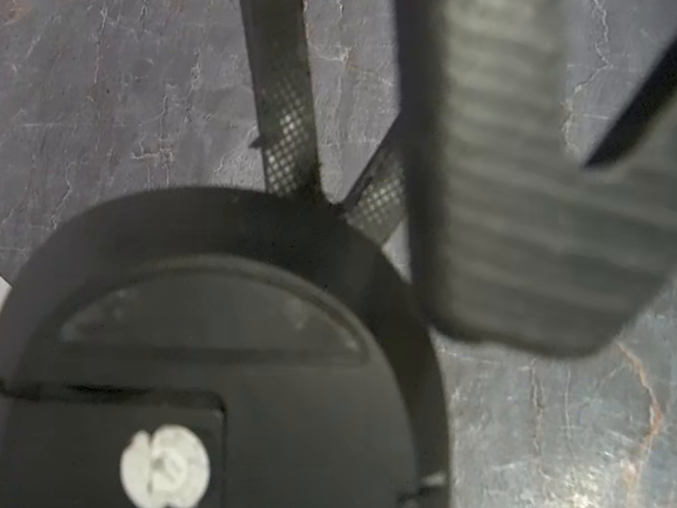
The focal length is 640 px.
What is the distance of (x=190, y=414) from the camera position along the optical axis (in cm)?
6.4

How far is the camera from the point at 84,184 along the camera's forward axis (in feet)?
1.030

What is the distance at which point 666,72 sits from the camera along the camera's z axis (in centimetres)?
5.6

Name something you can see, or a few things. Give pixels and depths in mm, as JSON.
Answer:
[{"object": "black mouse", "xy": [203, 430], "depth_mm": 65}]

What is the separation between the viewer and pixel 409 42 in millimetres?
53

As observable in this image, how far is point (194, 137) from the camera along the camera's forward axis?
336 mm

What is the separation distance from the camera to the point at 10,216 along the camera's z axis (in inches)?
11.78

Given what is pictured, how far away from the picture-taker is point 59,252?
0.067 m
